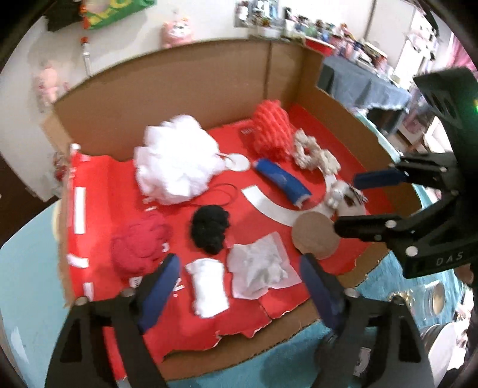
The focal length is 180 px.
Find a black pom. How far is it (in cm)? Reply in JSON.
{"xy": [209, 223], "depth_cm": 15.6}
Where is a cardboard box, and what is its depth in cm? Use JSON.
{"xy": [214, 81], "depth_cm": 19.4}
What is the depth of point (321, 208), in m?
0.205
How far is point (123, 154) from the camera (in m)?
0.214
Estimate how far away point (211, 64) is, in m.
0.170
